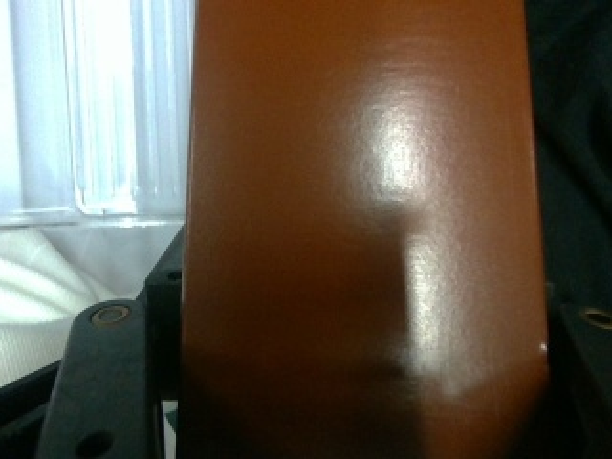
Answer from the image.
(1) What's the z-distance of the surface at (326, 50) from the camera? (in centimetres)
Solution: 6.8
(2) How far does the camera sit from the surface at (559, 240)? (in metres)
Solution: 0.282
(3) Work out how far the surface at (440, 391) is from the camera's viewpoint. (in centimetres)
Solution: 6.8
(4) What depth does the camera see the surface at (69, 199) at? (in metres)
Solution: 0.209
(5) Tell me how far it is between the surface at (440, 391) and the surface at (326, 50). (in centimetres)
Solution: 5.9
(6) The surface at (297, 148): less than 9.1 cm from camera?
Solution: yes
